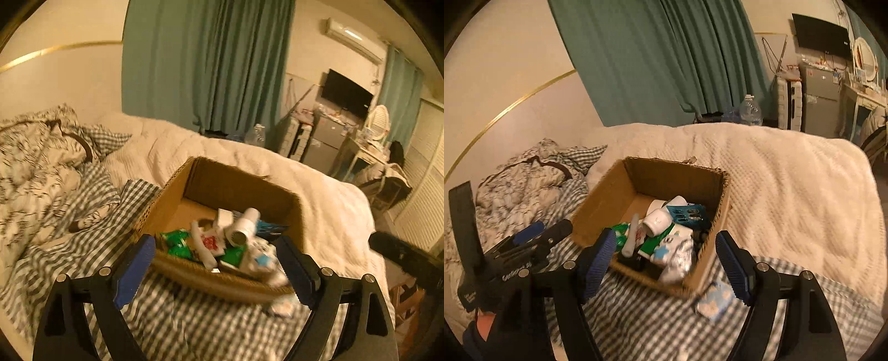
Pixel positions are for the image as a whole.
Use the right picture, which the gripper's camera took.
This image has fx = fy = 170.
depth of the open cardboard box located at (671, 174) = 378 mm
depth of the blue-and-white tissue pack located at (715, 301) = 248 mm
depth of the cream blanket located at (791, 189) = 332 mm
